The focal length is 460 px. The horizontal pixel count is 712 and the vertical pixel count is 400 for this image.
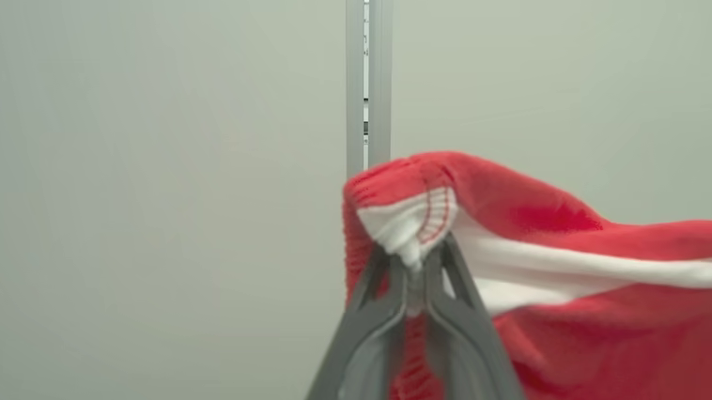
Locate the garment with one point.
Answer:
(645,344)

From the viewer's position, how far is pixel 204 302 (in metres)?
0.688

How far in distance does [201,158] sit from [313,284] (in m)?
0.262

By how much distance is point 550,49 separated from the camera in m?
0.906

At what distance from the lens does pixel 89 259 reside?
617 mm

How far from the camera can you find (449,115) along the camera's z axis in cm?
82.6

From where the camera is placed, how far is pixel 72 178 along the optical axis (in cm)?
59.7

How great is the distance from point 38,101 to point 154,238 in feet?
0.690

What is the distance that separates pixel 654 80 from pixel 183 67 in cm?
105.2

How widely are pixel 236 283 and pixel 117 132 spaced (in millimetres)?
260

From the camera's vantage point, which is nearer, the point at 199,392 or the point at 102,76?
the point at 102,76

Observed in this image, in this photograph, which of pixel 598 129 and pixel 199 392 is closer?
pixel 199 392

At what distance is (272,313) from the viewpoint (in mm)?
735

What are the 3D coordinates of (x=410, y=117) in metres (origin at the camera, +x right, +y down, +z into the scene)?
(0.094, -0.141, 0.792)

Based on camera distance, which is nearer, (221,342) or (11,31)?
(11,31)

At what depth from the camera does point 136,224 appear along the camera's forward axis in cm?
63.4

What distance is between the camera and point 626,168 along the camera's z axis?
1062 mm

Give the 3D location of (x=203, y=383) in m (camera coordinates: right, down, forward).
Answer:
(-0.229, 0.278, 0.704)
